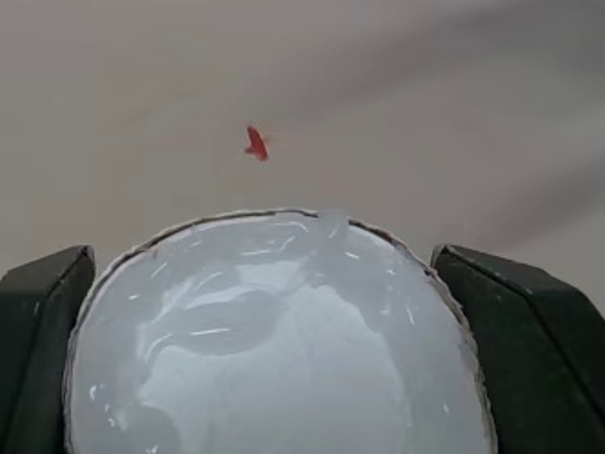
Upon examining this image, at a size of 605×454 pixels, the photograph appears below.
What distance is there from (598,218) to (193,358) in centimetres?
21.1

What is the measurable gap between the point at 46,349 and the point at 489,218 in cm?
19.5

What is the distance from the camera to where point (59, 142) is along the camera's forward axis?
22.8 cm

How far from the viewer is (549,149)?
276mm

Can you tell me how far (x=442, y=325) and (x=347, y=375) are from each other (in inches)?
0.50

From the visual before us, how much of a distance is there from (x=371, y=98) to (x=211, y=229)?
198mm

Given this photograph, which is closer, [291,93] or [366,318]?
[366,318]

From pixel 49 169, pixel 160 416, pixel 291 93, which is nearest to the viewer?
pixel 160 416

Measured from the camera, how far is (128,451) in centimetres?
7.0

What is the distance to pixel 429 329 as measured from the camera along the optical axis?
8.3cm

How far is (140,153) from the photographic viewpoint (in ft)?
0.761

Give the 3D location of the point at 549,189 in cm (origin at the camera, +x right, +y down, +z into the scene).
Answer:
(8.5, -1.3, 26.1)

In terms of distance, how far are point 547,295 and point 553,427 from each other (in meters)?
0.015

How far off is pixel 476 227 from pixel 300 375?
173mm

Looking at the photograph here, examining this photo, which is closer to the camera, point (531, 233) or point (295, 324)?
point (295, 324)

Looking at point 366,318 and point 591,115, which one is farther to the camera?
point 591,115

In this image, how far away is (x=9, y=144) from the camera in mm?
223

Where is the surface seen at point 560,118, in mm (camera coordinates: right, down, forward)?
(99, -42, 290)

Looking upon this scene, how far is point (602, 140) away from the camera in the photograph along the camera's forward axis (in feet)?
0.935

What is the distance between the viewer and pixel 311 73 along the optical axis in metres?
0.279

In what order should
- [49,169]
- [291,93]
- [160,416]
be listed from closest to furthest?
[160,416] → [49,169] → [291,93]

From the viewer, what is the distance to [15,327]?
0.070 m

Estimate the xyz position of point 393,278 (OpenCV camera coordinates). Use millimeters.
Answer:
(10, 6, 86)
